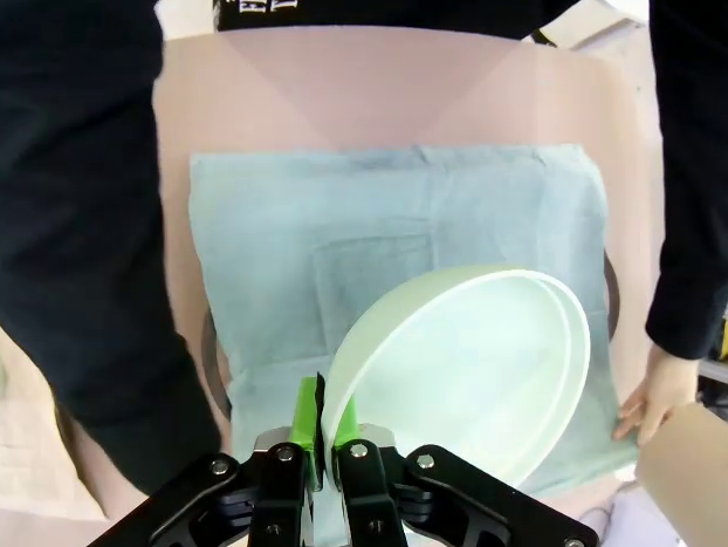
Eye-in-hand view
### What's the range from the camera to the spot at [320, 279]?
Approximately 36.9 cm.

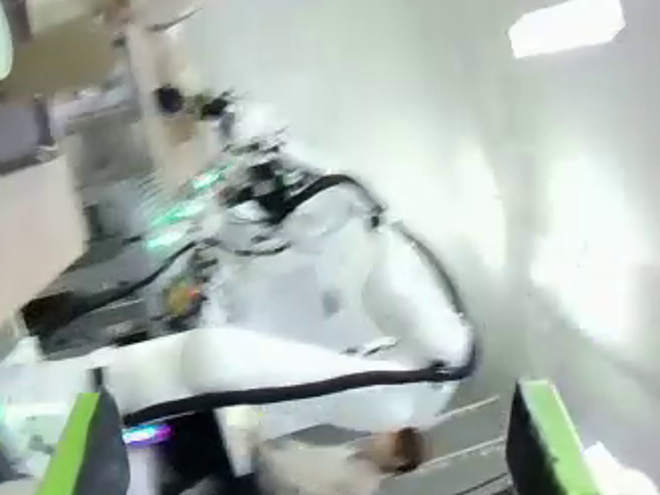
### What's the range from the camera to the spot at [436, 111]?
Approximately 546.9 cm.

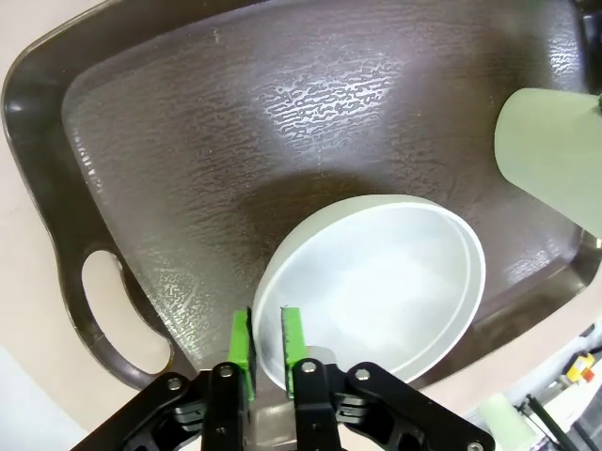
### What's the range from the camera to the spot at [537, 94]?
Approximately 15.1 cm.

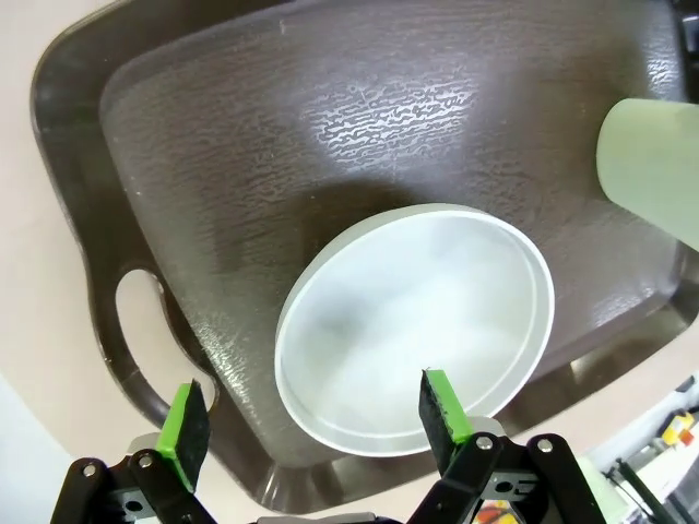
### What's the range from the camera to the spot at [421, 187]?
Approximately 17.3 cm.

